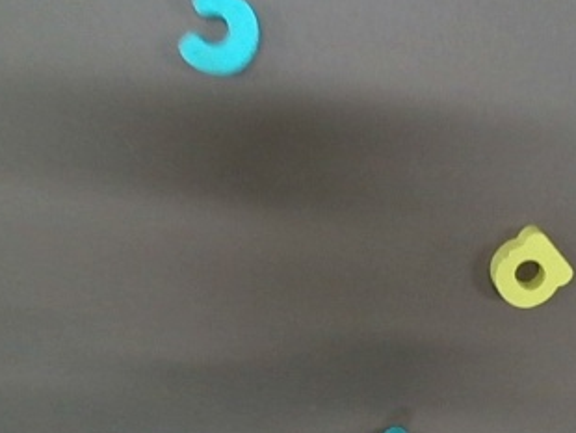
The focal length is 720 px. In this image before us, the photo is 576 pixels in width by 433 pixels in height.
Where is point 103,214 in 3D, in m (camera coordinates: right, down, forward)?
(-0.060, 0.000, 0.241)

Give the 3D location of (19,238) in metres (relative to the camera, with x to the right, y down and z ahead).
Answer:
(-0.088, 0.008, 0.242)

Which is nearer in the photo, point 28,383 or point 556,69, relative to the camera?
point 556,69

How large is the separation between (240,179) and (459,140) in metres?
0.073

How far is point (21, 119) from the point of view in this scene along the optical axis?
0.231 metres

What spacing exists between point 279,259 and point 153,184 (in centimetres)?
4.9

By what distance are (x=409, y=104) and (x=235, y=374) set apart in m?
0.114

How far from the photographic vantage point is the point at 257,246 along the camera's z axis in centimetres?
24.6

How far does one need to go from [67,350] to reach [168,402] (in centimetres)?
4.0

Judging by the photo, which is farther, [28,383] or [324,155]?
[28,383]

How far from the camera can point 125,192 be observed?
0.239m

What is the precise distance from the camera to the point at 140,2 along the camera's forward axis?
0.221 meters

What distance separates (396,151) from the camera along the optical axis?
23.8cm

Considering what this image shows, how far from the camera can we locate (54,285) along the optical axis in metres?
0.248

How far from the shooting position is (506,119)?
0.236 meters

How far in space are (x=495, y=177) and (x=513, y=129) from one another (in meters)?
0.017

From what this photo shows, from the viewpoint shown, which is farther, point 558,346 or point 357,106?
point 558,346

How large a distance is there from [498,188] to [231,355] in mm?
111

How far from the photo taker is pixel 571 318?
25.9 centimetres

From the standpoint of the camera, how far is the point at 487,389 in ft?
0.877

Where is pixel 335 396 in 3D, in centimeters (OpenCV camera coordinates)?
(1.8, 6.7, 26.5)
